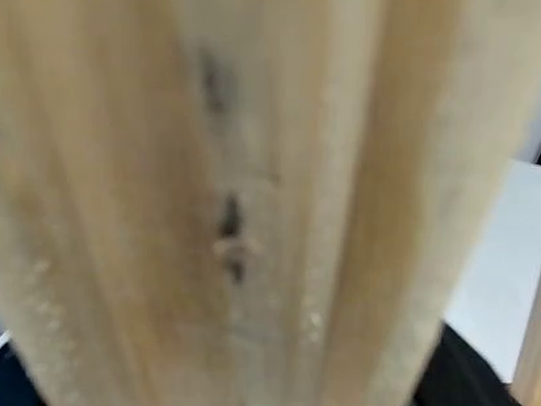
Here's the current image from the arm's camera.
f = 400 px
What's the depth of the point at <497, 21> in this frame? Around 1.9 in.
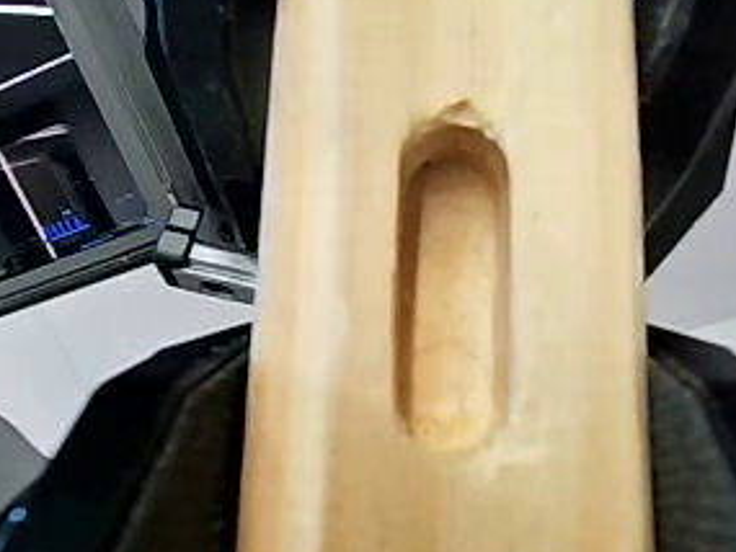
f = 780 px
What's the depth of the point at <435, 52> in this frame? Around 3.2 in.
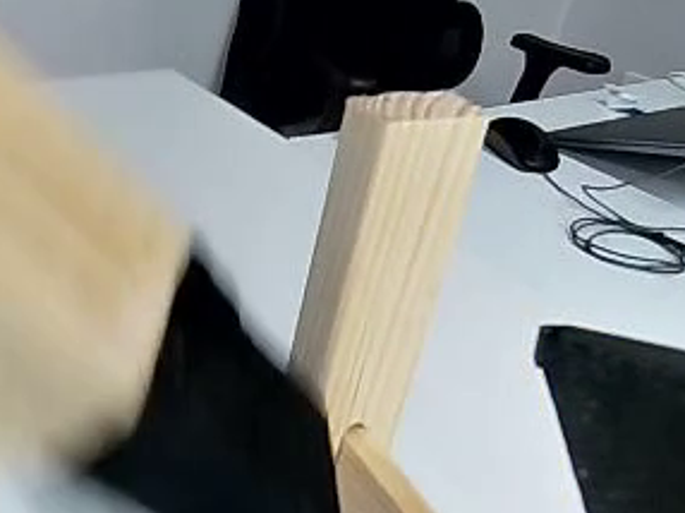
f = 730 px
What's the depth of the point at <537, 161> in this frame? Around 31.6 in.
